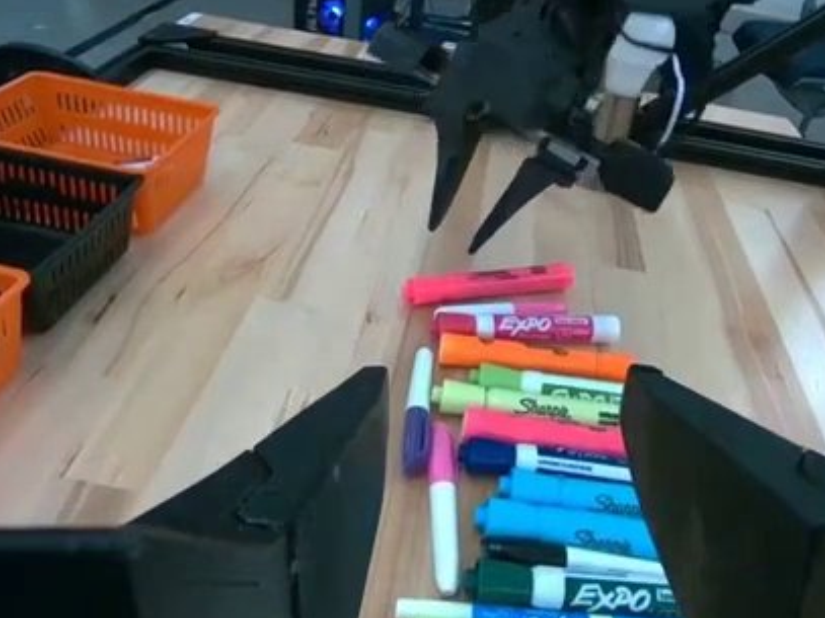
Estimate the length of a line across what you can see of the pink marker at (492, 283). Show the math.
Real size ~ 12.1 cm
Edges: (403, 292), (575, 276)
Size in pixels = sqrt((575 - 403)**2 + (292 - 276)**2) = 173 px
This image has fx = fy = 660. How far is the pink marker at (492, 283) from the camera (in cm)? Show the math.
Distance = focal length * real size / size in pixels = 660 * 12.1 / 173 = 46.2 cm
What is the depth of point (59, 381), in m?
0.341
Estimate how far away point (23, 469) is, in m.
0.299
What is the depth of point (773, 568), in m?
0.066
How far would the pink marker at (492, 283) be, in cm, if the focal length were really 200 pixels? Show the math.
Distance = focal length * real size / size in pixels = 200 * 12.1 / 173 = 14.0 cm
